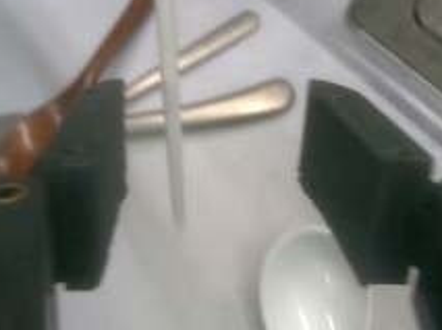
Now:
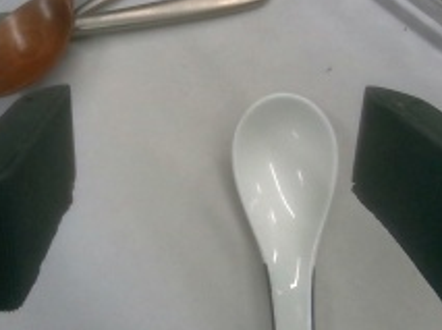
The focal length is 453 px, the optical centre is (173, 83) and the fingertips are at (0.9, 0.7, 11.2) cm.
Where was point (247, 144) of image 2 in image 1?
[276, 276]
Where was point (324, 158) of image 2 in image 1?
[360, 310]
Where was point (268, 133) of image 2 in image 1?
[297, 266]
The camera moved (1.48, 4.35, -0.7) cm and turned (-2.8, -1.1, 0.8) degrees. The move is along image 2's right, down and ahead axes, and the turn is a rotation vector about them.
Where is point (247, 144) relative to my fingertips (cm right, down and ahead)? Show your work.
Match in image 1: (276, 276)
Lens distortion: small
Without the rotation = (276, 276) rotated by (2.8, 1.1, -0.8) degrees = (286, 250)
Parallax in y = 250 - 144 = 106 px
Pixels from centre = 250 - 83 = 167 px
Depth = (focal length × move down - pixels from centre × move ahead) / parallax = (453 × 4.35 - 167 × (-0.7)) / 106 = (1970.55 - (-116.9)) / 106 = 2087.45 / 106 = 19.7 cm
Right of the camera = (x - centre x) × depth / focal length = (247 - 173) × 19.7 / 453 = 3.2 cm
Down from the camera = (y - centre y) × depth / focal length = (144 - 83) × 19.7 / 453 = 2.7 cm
From the fingertips = (right, down, depth) - fingertips = (3.2, 2.7, 19.7) - (0.9, 0.7, 11.2) = (2.3, 2.0, 8.5) cm
Between the fingers? no
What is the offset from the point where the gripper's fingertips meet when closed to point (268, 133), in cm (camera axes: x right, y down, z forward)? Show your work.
Match in image 1: (297, 266)
Lens distortion: small
Without the rotation = (297, 266) rotated by (2.8, 1.1, -0.8) degrees = (306, 240)
Parallax in y = 240 - 133 = 107 px
Pixels from centre = 240 - 83 = 157 px
Depth = (focal length × move down - pixels from centre × move ahead) / parallax = (453 × 4.35 - 157 × (-0.7)) / 107 = (1970.55 - (-109.9)) / 107 = 2080.45 / 107 = 19.4 cm
Right of the camera = (x - centre x) × depth / focal length = (268 - 173) × 19.4 / 453 = 4.1 cm
Down from the camera = (y - centre y) × depth / focal length = (133 - 83) × 19.4 / 453 = 2.1 cm
From the fingertips = (right, down, depth) - fingertips = (4.1, 2.1, 19.4) - (0.9, 0.7, 11.2) = (3.2, 1.4, 8.2) cm
Between the fingers? no
